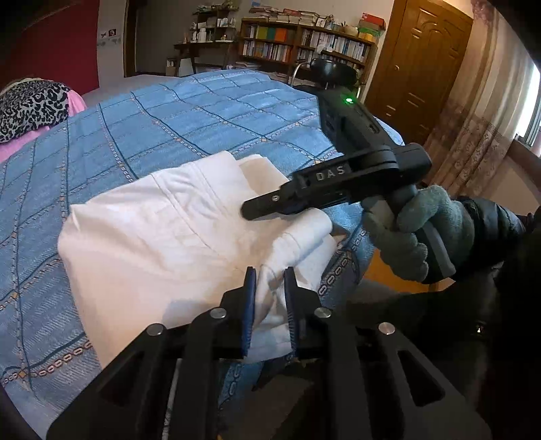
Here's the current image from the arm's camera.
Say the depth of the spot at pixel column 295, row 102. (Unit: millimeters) 616
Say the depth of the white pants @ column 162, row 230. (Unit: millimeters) 174
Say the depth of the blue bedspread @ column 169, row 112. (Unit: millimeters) 472
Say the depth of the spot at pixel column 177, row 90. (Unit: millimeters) 580
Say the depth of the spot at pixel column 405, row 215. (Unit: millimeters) 132
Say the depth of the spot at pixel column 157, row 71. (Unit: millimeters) 2818
